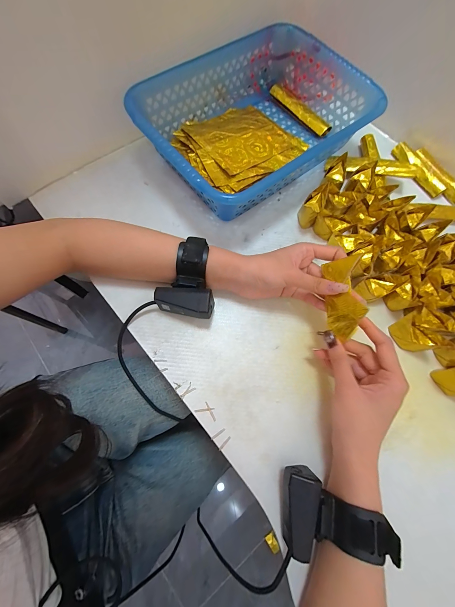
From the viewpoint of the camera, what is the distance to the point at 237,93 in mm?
429

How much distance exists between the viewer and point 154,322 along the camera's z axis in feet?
1.046

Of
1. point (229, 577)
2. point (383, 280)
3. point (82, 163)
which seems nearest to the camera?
point (383, 280)

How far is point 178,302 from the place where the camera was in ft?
0.958

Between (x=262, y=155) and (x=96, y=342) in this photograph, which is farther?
(x=96, y=342)

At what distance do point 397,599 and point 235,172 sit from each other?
527 mm

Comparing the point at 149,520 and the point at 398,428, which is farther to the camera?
the point at 149,520

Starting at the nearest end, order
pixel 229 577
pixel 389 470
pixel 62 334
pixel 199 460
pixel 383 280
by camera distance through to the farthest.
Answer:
pixel 389 470 → pixel 383 280 → pixel 199 460 → pixel 229 577 → pixel 62 334

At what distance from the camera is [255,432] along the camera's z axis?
0.935ft

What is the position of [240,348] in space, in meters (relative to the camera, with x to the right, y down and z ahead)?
(0.017, 0.057, 0.312)

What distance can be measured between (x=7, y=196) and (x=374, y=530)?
565mm

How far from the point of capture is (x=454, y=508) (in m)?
0.268

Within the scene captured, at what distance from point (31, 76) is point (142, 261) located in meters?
0.198

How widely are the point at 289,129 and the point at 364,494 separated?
20.72 inches

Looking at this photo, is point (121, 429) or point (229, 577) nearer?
point (121, 429)

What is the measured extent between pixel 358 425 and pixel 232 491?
34.06 inches

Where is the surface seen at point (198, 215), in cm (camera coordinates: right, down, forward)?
(-4.4, -13.4, 37.4)

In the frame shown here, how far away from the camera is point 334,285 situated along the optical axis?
0.866 feet

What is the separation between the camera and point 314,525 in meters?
0.229

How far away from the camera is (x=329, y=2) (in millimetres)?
466

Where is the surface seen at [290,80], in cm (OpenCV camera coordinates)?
(11.3, -39.9, 44.0)

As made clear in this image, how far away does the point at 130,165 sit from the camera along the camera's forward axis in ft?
1.285

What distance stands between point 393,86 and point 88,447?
3.148 ft
